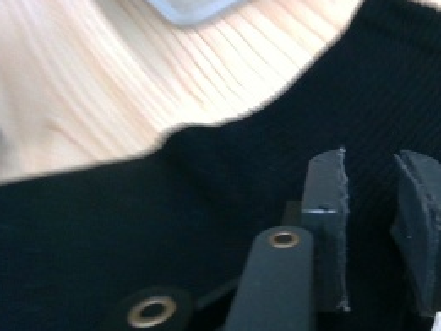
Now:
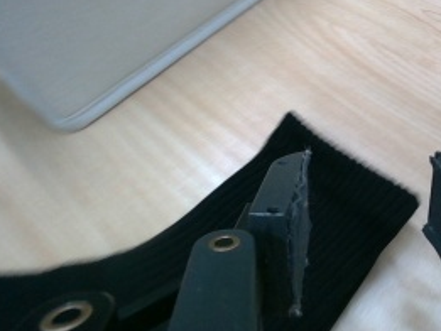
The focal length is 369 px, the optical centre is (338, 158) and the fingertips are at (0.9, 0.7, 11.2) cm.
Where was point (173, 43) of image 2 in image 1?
out of view
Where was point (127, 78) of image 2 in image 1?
out of view
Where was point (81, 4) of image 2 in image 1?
out of view
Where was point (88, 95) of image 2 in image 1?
out of view
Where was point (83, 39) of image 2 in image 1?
out of view
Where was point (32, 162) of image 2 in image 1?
[143, 56]
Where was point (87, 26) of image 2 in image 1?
out of view
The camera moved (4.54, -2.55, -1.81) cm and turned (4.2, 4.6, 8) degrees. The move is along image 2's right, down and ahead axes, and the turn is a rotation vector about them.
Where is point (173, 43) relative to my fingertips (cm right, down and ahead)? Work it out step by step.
Match in image 1: out of view, so can't triangulate
Estimated depth ~ 22.5 cm
Right of the camera ~ -10.2 cm
Down from the camera ~ -7.1 cm
From the fingertips = (right, down, depth) - fingertips = (-10.2, -7.1, 22.5) - (0.9, 0.7, 11.2) = (-11.1, -7.8, 11.3) cm
Between the fingers? no
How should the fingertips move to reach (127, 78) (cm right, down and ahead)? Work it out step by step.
Match in image 1: out of view, so can't triangulate
Estimated depth ~ 21.2 cm
Right of the camera ~ -12.3 cm
Down from the camera ~ -4.6 cm
From the fingertips = (right, down, depth) - fingertips = (-12.3, -4.6, 21.2) - (0.9, 0.7, 11.2) = (-13.2, -5.3, 10.0) cm
Between the fingers? no
